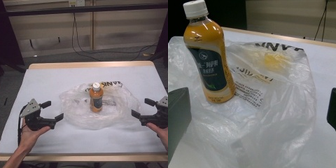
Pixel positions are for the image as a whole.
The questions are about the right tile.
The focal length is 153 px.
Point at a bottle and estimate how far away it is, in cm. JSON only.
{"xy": [208, 55], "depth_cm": 22.4}
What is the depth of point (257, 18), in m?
1.790
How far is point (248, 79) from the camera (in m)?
0.307
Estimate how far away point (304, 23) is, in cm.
148.4
